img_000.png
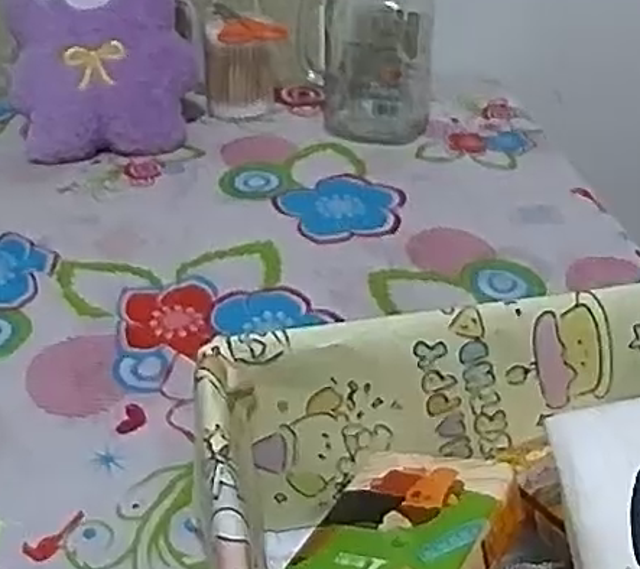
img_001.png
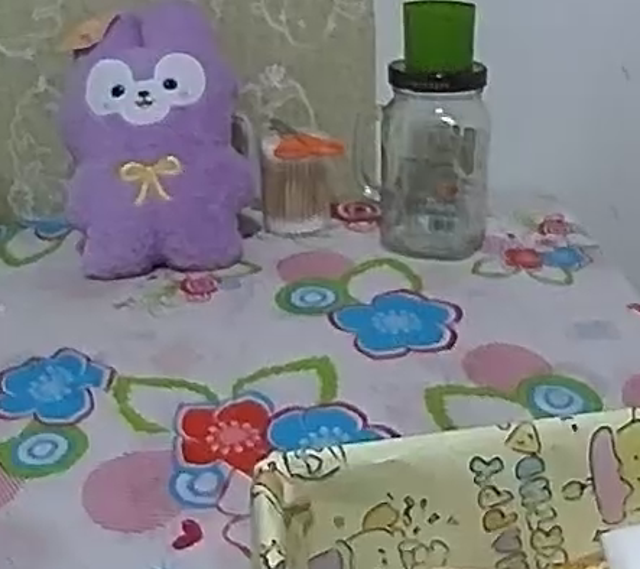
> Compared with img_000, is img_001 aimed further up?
yes
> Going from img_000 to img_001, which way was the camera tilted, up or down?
up
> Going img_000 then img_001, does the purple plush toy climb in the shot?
no
